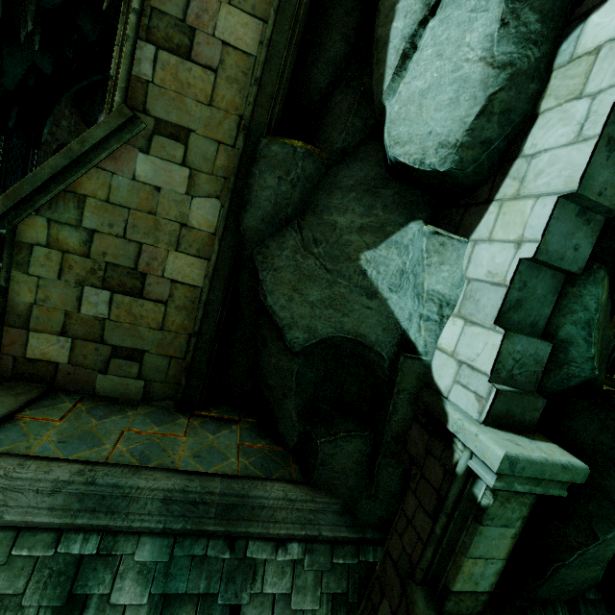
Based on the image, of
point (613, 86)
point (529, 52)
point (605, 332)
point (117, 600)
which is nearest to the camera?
point (613, 86)

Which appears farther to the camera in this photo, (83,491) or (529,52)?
(83,491)

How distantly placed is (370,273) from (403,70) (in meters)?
2.42

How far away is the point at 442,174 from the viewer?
3.34m

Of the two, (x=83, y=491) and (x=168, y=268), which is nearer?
(x=83, y=491)

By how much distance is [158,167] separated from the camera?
425 cm

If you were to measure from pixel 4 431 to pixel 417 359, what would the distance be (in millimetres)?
5002

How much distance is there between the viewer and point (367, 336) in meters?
3.87

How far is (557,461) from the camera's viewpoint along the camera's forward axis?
2480 millimetres

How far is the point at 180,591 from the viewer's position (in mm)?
3273

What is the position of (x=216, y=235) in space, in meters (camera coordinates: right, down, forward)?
(-1.34, -1.05, 4.53)

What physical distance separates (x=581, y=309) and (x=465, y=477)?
6.65 feet

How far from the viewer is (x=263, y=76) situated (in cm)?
423

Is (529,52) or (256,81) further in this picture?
(256,81)

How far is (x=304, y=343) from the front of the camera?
13.0ft

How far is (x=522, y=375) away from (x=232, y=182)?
4205 mm

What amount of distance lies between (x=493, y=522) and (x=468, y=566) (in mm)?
475

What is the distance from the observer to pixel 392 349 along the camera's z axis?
3789 mm

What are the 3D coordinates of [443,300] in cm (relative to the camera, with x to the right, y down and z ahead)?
(152, -8, 343)

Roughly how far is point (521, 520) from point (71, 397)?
576 cm

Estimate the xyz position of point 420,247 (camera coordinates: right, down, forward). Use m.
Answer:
(1.37, -0.73, 3.74)

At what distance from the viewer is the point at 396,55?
12.0 ft

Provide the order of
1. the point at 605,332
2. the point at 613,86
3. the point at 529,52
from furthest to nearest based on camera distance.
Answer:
the point at 605,332 → the point at 529,52 → the point at 613,86
